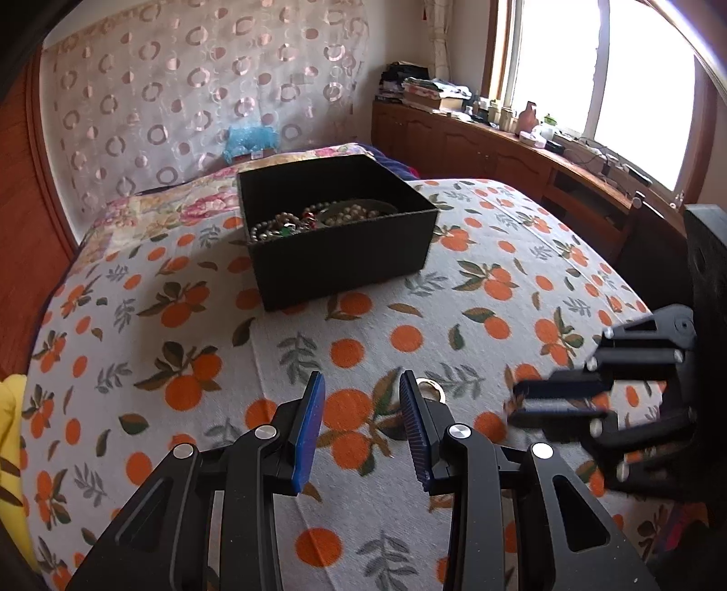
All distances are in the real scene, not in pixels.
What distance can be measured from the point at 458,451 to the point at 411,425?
0.070ft

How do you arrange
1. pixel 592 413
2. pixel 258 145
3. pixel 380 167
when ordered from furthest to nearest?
pixel 258 145, pixel 380 167, pixel 592 413

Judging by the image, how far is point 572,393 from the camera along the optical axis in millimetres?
117

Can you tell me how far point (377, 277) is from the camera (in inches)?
8.01

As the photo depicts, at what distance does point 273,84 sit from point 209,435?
6.906 ft

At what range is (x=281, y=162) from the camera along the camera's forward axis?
1.144 meters

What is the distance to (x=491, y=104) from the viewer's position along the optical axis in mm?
1295

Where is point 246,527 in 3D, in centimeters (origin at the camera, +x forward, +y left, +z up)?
(4.3, 2.5, -4.7)

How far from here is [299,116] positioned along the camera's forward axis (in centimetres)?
162.1

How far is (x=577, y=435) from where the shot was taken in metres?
0.095

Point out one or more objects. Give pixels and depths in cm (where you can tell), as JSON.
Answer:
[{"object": "gold ring", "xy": [430, 390]}, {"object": "yellow toy", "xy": [9, 437]}, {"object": "black open box", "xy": [336, 227], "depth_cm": 15.6}, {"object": "floral quilt", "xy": [191, 200], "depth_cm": 92.4}, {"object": "cloth", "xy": [182, 364], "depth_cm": 15.0}]

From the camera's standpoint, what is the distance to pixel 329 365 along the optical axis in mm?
161

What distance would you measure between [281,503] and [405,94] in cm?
213.5

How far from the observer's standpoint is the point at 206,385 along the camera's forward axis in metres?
0.143

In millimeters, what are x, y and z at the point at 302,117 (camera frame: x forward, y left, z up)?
(1635, 435, 1385)

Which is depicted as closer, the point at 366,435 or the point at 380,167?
the point at 366,435

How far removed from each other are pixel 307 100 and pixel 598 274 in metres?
2.060

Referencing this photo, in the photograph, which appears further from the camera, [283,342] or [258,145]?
[258,145]
